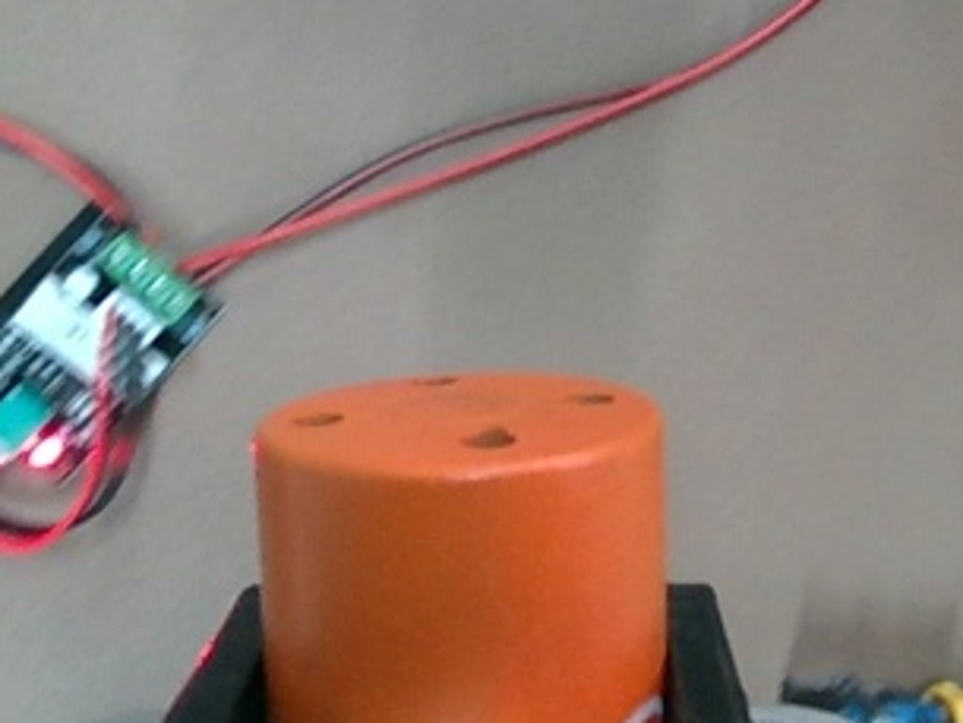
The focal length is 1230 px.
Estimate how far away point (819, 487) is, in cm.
29.1
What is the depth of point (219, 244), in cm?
26.5
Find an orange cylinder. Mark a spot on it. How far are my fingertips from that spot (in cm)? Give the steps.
Where the fingertips would meet: pixel (479, 649), depth ≈ 16.4 cm
Orange cylinder: pixel (459, 528), depth ≈ 11.4 cm
Ahead = object depth - fingertip depth = 11.4 - 16.4 = -5.0 cm
Right of the fingertips ≈ 0.1 cm
Down from the fingertips ≈ -3.0 cm
Total distance = √(ahead² + right² + down²) = √((-5.0)² + 0.1² + (-3.0)²) = 5.8 cm
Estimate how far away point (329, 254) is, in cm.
26.9
